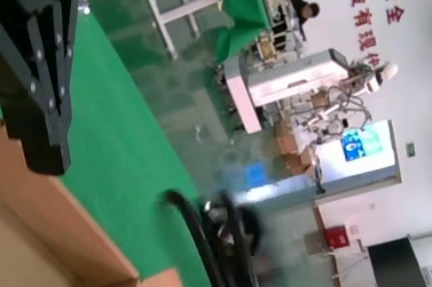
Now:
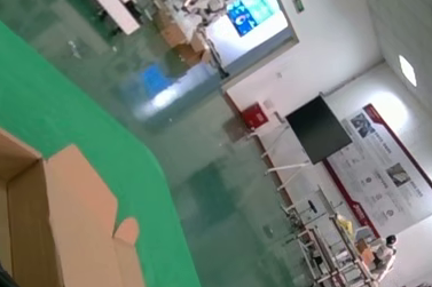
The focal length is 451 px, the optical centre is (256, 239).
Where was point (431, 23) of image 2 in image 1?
out of view
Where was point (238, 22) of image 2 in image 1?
[348, 148]
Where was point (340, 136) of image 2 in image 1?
[417, 283]
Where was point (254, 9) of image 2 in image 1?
[367, 141]
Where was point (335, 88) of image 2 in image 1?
[424, 235]
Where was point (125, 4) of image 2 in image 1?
[255, 108]
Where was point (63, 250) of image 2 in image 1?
out of view
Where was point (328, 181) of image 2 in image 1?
out of view
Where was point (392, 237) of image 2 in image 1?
out of view
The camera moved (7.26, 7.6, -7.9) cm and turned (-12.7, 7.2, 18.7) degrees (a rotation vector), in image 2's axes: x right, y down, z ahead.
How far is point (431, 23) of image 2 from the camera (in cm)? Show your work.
Match in image 1: out of view, so can't triangulate
Estimated depth ≈ 399.0 cm
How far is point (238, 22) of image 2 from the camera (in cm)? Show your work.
Match in image 1: (348, 148)
Lens distortion: small
Without the rotation = (348, 148) rotated by (12.7, -7.2, -18.7) degrees = (243, 23)
Parallax in x = 243 − 238 = 5 px, too small to triangulate
Estimated depth ≈ 471.7 cm
